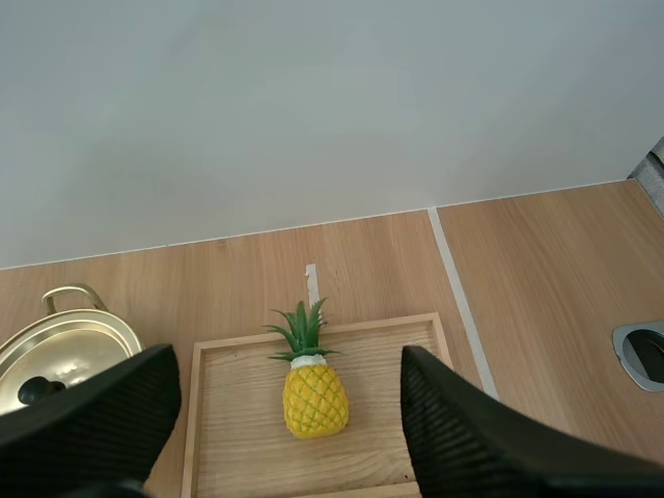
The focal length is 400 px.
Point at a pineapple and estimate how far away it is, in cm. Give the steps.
Pixel: (314, 394)
Opposite edges: (293, 313), (322, 436)
Apparent size = sqrt((322 - 293)^2 + (436 - 313)^2) = 126 px
True size ≈ 11.6 cm
Distance from the camera = focal length * true size / apparent size = 400 * 11.6 / 126 = 36.8 cm
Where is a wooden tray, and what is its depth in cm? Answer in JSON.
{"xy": [243, 453], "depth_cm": 37.7}
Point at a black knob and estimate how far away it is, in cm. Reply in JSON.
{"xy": [35, 388], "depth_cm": 33.2}
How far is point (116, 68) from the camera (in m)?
0.302
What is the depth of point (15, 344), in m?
0.384
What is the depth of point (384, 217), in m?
0.518
